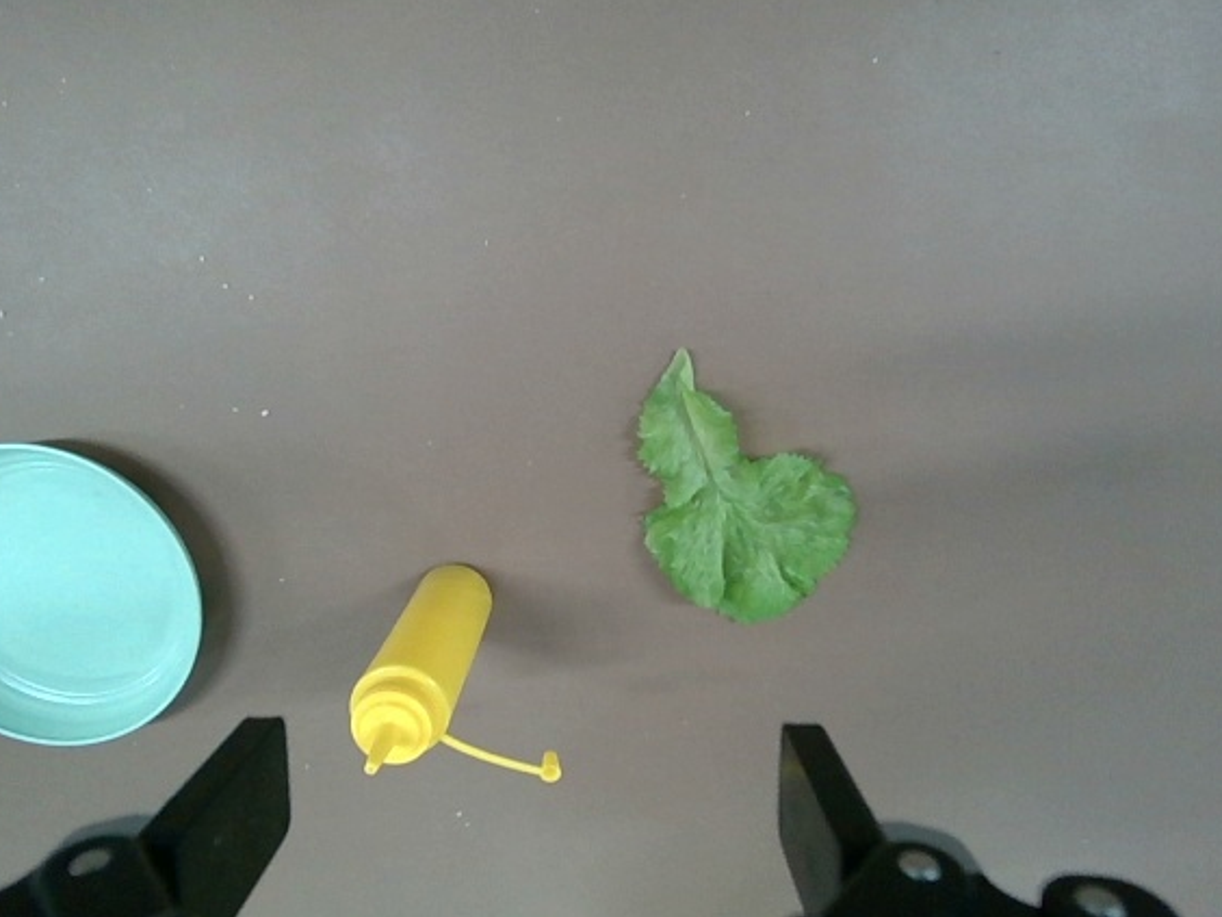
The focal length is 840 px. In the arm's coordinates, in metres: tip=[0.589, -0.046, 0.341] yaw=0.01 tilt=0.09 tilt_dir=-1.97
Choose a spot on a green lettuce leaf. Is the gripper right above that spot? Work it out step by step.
Green lettuce leaf: at (744, 523)
Where the gripper would land: (593, 422)
Gap right in the image ≈ 0.089 m
Gap up in the image ≈ -0.061 m
Image right, in the arm's axes = (cos(yaw), sin(yaw)) = (cos(0.01), sin(0.01)) = (1.000, 0.010)
Image up, in the arm's axes = (-sin(yaw), cos(yaw)) = (-0.010, 1.000)
Move = gap right × image right + gap up × image up = 0.089 × (1.000, 0.010) + (-0.061) × (-0.010, 1.000) = (0.090, -0.060) m
Goal = tip + move = (0.589, -0.046) + (0.090, -0.060) = (0.679, -0.106) m
Length of the move = √(0.090² + (-0.060)²) = 0.108 m
Lined up (within 0.02 m)? 0.108 ≥ 0.02, so no
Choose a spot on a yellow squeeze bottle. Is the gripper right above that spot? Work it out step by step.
Yellow squeeze bottle: at (425, 662)
Where the gripper would land: (593, 422)
Gap right in the image ≈ -0.079 m
Gap up in the image ≈ -0.094 m
Image right, in the arm's axes = (cos(yaw), sin(yaw)) = (cos(0.01), sin(0.01)) = (1.000, 0.010)
Image up, in the arm's axes = (-sin(yaw), cos(yaw)) = (-0.010, 1.000)
Move = gap right × image right + gap up × image up = -0.079 × (1.000, 0.010) + (-0.094) × (-0.010, 1.000) = (-0.078, -0.095) m
Goal = tip + move = (0.589, -0.046) + (-0.078, -0.095) = (0.511, -0.141) m
Length of the move = √((-0.078)² + (-0.095)²) = 0.123 m
Lined up (within 0.02 m)? 0.123 ≥ 0.02, so no
